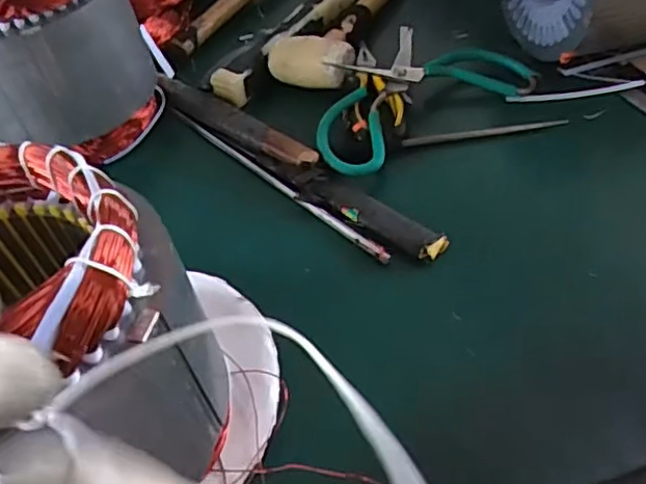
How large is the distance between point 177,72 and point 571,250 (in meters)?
0.429

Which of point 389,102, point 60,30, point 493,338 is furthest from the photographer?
point 389,102

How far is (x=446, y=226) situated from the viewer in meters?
0.445

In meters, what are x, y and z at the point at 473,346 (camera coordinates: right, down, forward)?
(0.090, 0.063, 0.377)

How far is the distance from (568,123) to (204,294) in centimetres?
32.0

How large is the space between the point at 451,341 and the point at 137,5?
50.2 centimetres

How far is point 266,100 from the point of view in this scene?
1.965ft

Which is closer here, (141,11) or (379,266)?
(379,266)

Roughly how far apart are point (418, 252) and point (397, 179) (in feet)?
0.266

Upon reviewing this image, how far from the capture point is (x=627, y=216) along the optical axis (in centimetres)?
43.0

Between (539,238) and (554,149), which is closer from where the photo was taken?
(539,238)

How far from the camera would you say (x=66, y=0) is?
0.478 metres

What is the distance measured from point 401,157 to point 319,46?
0.469 ft

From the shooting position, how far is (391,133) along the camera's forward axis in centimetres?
51.1

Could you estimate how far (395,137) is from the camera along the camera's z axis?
0.510 meters

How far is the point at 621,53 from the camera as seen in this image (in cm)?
57.6

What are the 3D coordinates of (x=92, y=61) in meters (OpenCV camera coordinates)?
(-0.180, -0.141, 0.493)

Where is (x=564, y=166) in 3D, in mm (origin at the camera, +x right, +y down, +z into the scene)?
(183, -57, 477)

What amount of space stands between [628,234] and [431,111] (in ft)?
0.746

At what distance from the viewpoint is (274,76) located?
0.592 metres

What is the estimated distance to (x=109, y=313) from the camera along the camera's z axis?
23.2 cm

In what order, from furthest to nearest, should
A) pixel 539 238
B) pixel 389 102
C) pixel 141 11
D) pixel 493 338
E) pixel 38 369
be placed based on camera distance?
1. pixel 141 11
2. pixel 389 102
3. pixel 539 238
4. pixel 493 338
5. pixel 38 369

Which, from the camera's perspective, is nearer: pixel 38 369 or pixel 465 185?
pixel 38 369
